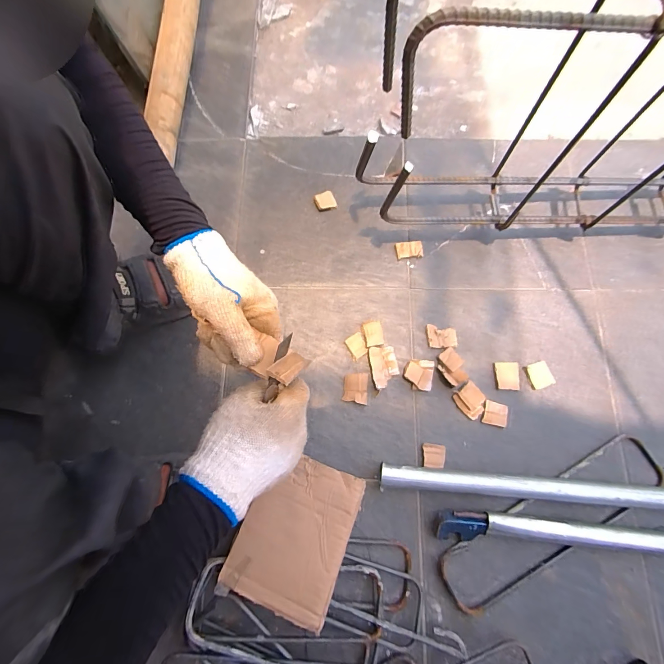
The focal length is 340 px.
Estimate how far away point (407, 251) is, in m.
0.572
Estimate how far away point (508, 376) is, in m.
0.520
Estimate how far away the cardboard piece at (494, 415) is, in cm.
50.9
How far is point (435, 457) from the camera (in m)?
0.494
